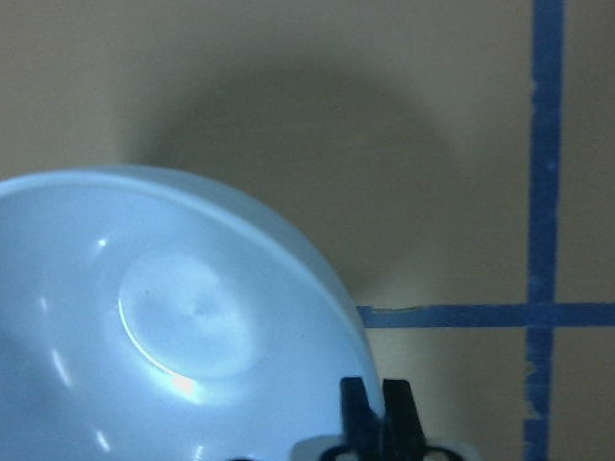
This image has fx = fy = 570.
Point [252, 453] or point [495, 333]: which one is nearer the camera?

Point [252, 453].

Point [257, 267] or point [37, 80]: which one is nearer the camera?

Point [257, 267].

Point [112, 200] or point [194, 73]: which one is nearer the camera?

Point [112, 200].

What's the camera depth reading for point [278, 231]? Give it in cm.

17.0cm.

